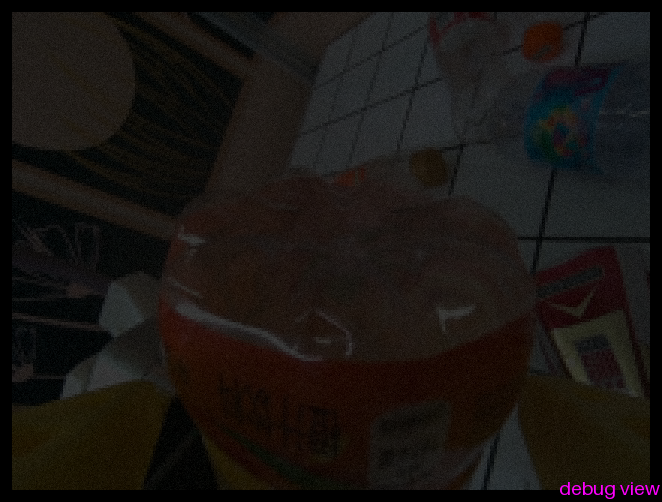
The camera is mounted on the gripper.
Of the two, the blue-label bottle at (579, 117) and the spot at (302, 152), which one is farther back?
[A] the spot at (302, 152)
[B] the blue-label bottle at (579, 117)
A
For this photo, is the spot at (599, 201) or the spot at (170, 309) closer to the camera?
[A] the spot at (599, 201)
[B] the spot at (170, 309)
B
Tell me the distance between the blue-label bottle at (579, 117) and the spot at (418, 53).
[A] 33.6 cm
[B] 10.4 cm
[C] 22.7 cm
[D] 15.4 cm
A
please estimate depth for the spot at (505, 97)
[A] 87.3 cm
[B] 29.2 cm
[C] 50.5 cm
B
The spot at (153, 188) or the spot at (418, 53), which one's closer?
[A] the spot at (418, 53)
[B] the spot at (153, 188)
A
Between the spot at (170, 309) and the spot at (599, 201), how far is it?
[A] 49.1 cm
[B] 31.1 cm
B
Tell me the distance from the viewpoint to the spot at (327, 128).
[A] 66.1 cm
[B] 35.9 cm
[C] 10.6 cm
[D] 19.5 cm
A
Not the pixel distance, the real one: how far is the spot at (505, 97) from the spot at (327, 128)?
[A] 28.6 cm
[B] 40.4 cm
B
